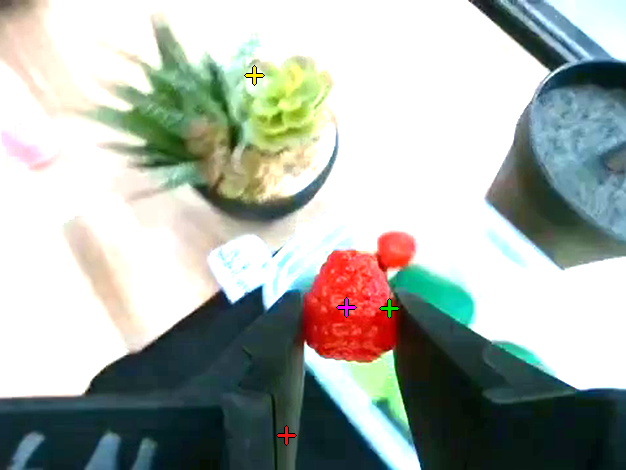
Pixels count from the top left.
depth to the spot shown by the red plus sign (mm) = 71
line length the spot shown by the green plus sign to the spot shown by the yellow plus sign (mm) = 193
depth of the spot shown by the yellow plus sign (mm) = 247
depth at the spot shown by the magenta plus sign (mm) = 98
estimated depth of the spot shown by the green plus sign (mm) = 99
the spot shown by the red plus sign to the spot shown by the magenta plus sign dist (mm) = 34
